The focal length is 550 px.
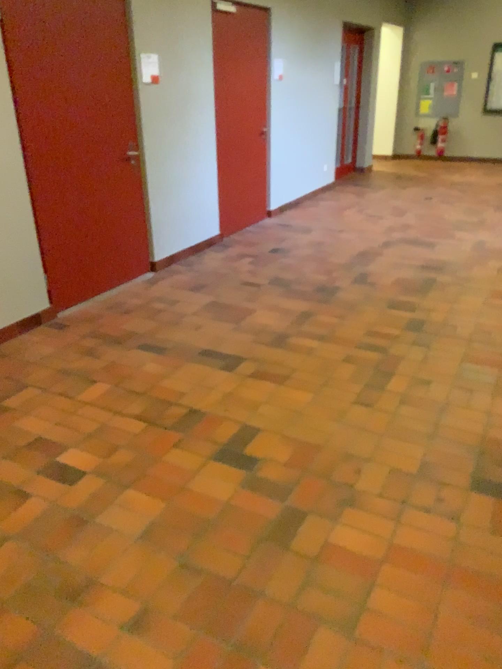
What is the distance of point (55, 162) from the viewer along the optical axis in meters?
3.66

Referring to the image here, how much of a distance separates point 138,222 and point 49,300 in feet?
3.84

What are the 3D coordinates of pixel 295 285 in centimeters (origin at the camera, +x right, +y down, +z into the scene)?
(37, -35, 445)

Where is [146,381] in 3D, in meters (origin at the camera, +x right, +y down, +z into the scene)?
(-0.58, 0.30, 3.04)

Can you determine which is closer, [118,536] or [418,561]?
[418,561]

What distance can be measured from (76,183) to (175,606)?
3.04m

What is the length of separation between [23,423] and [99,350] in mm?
827

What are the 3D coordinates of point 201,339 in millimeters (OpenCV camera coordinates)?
(-314, 81, 3533)

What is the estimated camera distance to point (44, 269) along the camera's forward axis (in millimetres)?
3686

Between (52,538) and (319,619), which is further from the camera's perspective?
(52,538)

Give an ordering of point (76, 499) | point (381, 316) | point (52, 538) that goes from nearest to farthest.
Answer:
point (52, 538) < point (76, 499) < point (381, 316)

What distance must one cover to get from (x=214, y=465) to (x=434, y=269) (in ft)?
10.3

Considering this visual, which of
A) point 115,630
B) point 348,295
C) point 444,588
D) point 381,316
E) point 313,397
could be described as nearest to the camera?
point 115,630

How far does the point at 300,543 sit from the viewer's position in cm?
194

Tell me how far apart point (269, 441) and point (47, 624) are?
46.0 inches

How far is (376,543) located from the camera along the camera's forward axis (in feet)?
6.36

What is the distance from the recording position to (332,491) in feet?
7.20

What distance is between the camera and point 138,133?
4.44 metres

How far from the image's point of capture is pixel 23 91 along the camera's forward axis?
3.31 meters

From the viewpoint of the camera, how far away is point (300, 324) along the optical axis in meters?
3.73

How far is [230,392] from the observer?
2920 mm

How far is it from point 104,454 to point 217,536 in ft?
2.37

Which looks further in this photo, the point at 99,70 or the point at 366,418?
the point at 99,70
